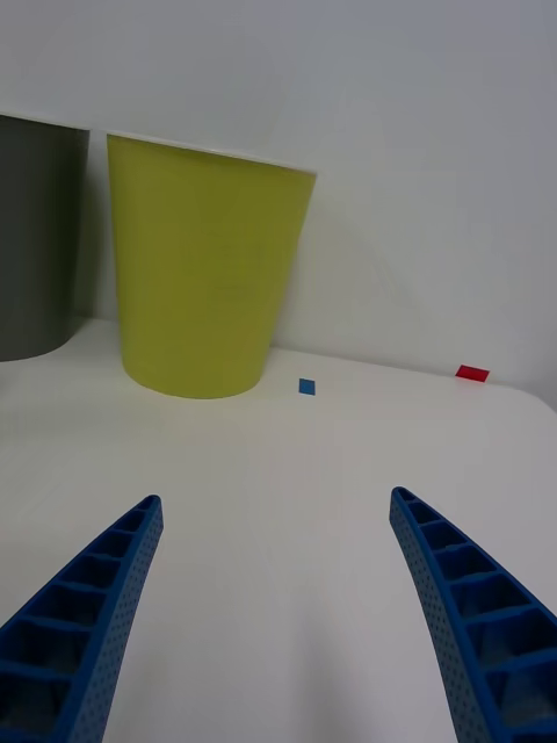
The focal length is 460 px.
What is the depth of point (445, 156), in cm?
50.8
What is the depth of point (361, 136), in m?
0.500
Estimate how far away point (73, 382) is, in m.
0.450
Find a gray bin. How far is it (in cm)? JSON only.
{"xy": [41, 179], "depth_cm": 40.3}
